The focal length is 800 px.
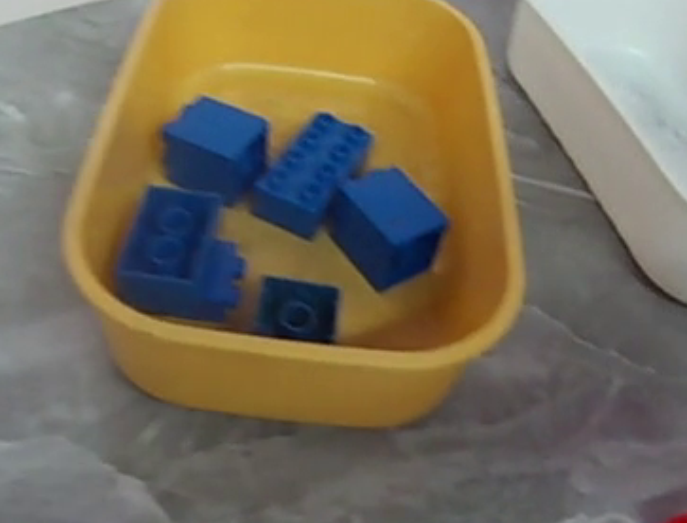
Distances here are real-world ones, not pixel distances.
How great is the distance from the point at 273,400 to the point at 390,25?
231 millimetres

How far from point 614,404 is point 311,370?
152 mm

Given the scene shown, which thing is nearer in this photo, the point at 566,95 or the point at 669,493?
the point at 669,493

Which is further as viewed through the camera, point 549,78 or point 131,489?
point 549,78

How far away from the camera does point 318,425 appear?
0.996 feet

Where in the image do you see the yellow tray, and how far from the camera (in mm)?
(97,194), 285 mm

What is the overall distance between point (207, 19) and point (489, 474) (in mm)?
268

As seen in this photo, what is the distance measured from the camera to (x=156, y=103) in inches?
14.82

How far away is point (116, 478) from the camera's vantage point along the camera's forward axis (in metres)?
0.28

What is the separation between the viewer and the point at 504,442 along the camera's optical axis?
0.31 m

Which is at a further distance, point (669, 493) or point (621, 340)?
point (621, 340)

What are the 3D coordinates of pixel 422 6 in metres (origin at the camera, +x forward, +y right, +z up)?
(0.406, 0.043, 0.135)

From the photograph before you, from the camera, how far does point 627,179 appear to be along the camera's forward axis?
0.37 metres

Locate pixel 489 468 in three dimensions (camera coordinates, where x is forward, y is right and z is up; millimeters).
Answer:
(301, 58, -80)

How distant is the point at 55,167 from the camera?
37.7 cm

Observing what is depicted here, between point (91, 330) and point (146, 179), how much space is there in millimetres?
83

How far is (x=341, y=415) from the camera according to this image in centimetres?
28.9

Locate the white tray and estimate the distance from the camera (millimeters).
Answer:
(636, 158), 360 millimeters

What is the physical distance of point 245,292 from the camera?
0.34 meters
